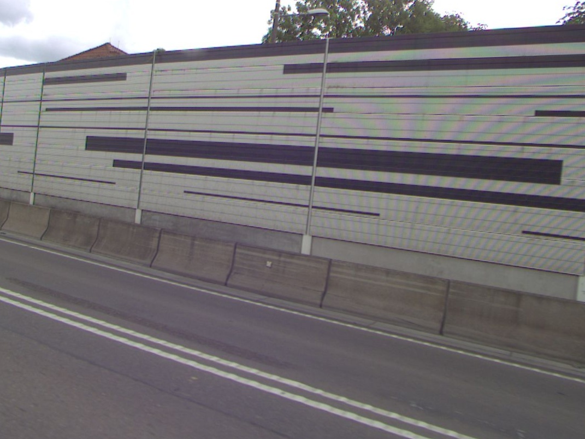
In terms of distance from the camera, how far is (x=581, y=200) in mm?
9302

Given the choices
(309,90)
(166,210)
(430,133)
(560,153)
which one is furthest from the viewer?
(166,210)

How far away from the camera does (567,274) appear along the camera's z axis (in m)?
9.43

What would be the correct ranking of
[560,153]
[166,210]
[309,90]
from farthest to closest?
[166,210] > [309,90] > [560,153]

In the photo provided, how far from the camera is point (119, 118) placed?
1439 centimetres

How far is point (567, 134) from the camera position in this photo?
938 centimetres

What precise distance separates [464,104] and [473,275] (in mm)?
2987

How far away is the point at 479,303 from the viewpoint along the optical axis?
28.3ft

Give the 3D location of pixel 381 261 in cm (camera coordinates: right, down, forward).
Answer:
(172, 77, 1078)

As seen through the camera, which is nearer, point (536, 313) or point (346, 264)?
point (536, 313)

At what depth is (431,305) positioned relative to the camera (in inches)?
352

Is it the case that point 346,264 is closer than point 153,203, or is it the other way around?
point 346,264

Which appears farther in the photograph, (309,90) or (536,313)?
(309,90)

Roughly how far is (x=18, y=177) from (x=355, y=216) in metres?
11.9

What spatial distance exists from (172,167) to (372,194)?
209 inches

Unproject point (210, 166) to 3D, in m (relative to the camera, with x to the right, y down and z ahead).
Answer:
(-1.99, -1.23, 12.75)

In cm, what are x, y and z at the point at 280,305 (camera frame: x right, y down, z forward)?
(-22, 142, 932)

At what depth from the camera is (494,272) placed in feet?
32.5

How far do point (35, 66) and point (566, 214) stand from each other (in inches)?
607

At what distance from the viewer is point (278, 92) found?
468 inches

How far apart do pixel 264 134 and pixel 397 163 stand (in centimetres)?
309

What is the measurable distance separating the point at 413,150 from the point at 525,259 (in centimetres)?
269

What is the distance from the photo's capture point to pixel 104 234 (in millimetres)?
12427
